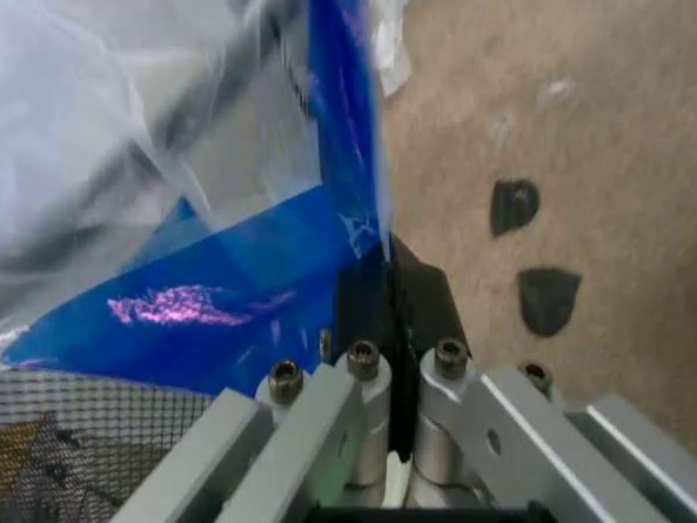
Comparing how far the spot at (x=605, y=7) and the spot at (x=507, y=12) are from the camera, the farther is the spot at (x=507, y=12).
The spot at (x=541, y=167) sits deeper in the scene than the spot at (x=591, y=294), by 79 millimeters.
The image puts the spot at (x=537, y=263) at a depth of 459 millimeters.
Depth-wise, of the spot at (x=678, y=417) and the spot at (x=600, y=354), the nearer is the spot at (x=678, y=417).
